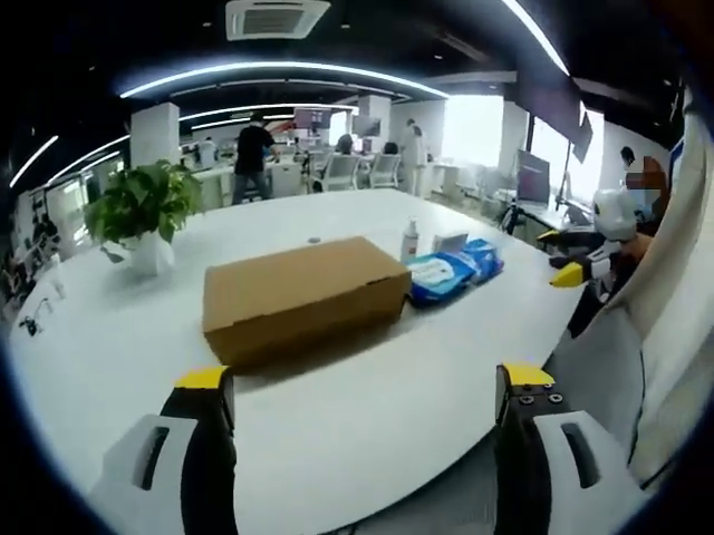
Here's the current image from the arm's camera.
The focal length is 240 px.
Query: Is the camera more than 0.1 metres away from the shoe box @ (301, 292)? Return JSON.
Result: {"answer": true}
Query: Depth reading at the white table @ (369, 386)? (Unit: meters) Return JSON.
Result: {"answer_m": 0.27}
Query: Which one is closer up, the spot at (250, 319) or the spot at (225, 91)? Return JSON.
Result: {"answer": "spot at (250, 319)"}
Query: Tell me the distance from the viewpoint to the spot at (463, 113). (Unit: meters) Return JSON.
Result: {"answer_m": 4.31}
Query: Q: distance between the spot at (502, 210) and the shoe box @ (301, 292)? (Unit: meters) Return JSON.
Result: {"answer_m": 2.65}
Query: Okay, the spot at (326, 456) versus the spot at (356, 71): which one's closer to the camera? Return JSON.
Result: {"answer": "spot at (326, 456)"}
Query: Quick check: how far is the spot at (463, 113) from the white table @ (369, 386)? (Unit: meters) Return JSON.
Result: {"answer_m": 5.94}
